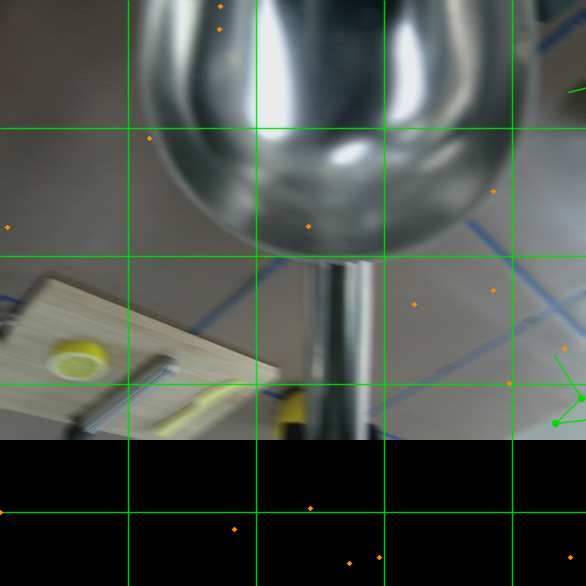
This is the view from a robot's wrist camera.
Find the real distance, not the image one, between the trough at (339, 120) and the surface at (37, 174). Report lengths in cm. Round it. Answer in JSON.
{"value_cm": 33}
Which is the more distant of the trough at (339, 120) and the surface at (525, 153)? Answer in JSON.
{"value": "surface at (525, 153)"}
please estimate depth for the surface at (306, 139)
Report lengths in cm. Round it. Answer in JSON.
{"value_cm": 13}
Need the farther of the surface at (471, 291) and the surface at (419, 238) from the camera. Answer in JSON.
{"value": "surface at (471, 291)"}
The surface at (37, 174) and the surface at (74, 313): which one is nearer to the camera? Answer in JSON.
{"value": "surface at (37, 174)"}
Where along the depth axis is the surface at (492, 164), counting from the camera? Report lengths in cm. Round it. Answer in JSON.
{"value_cm": 13}
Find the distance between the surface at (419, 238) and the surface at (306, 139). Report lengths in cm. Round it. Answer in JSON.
{"value_cm": 5}
